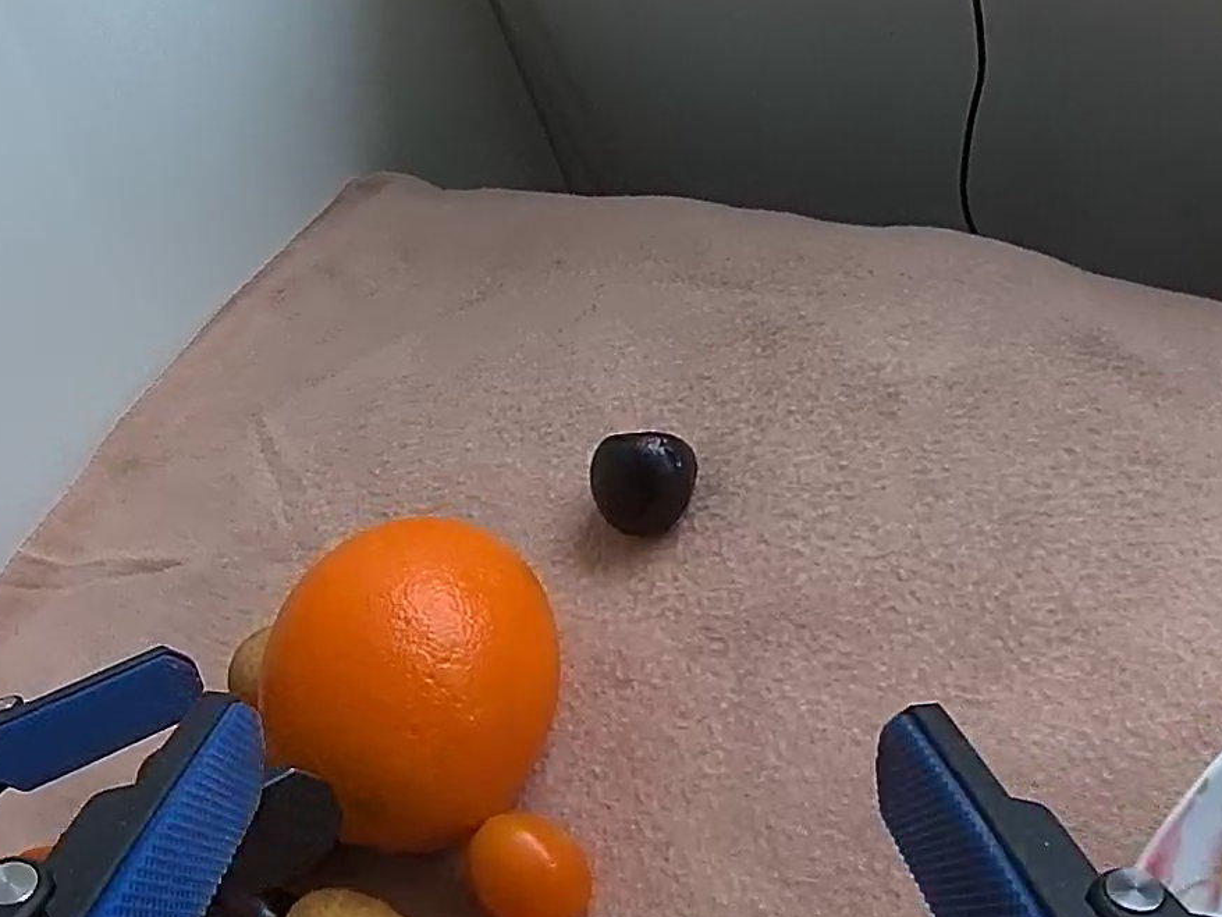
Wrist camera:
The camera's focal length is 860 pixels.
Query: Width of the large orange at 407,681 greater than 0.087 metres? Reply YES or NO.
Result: NO
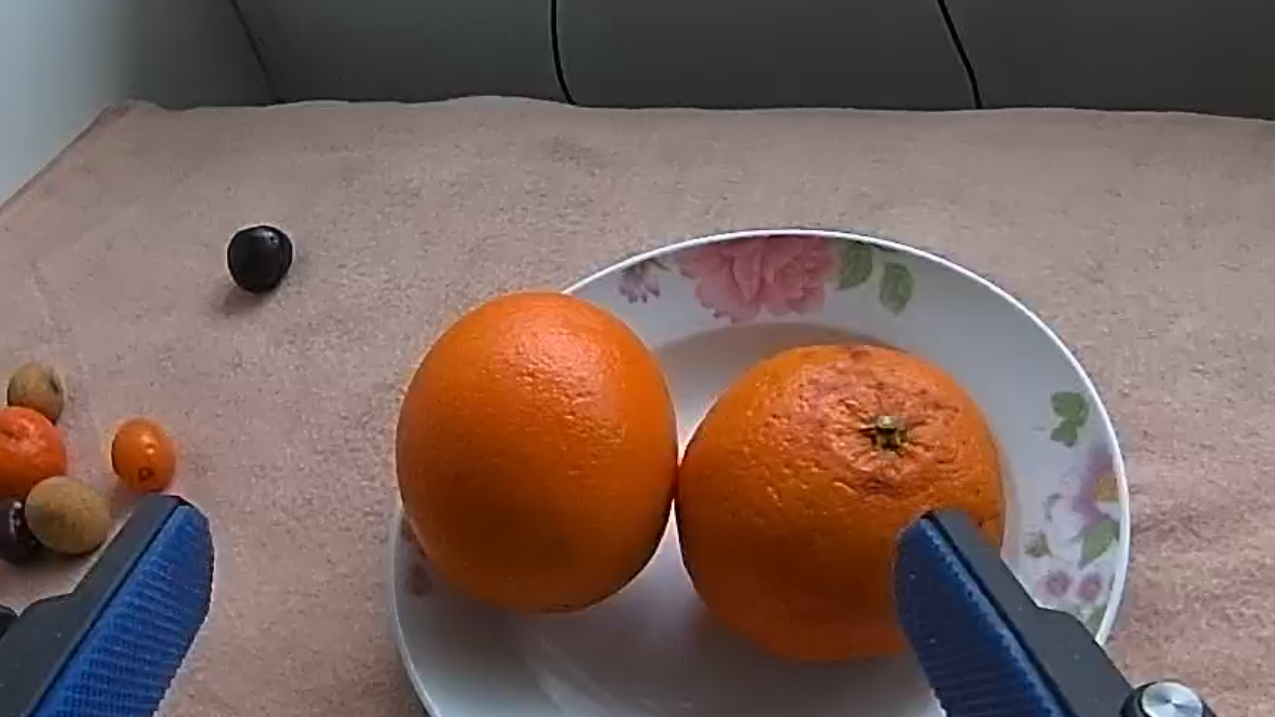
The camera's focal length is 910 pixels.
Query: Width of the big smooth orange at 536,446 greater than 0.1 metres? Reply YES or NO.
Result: NO
